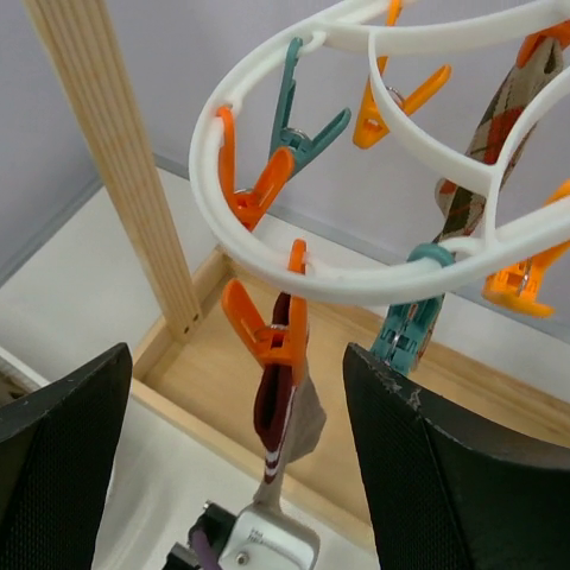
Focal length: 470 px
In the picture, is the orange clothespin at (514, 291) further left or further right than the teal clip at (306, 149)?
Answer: right
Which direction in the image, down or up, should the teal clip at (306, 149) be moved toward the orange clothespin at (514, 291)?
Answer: down
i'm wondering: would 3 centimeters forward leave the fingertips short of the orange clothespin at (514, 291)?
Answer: no
